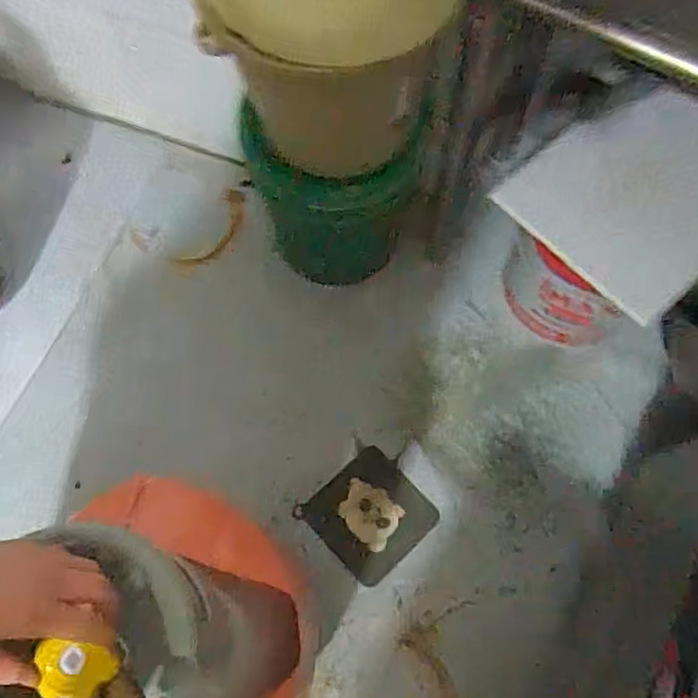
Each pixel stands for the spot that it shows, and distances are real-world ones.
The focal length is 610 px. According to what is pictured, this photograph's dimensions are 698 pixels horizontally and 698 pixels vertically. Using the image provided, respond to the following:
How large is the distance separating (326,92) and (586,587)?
3.127 ft

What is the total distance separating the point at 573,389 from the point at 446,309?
11.75 inches

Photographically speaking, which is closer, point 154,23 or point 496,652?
point 496,652

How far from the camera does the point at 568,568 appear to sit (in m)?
1.074

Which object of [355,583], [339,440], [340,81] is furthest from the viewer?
[339,440]

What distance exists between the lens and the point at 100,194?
1.329m

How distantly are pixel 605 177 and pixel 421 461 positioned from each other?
62.5 cm

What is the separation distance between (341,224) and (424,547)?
68.1 cm

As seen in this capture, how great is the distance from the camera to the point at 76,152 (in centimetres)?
133.4

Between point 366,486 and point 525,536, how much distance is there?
313 mm

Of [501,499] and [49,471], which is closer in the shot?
[501,499]

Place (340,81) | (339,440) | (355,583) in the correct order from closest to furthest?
(340,81), (355,583), (339,440)

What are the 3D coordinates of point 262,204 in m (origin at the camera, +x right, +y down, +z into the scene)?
(-0.192, -0.320, 1.345)

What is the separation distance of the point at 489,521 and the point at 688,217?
25.62 inches

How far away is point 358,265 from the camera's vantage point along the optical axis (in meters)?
1.337

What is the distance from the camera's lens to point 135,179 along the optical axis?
4.444ft

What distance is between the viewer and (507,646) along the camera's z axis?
3.360 ft

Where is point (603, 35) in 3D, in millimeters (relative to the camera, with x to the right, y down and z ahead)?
(297, -366, 710)

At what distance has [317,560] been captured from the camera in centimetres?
114.6

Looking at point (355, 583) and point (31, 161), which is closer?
point (355, 583)

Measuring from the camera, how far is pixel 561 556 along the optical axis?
3.566 feet

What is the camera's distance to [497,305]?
125.6 centimetres

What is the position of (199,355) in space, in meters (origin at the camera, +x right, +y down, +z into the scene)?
(-0.339, 0.014, 1.380)
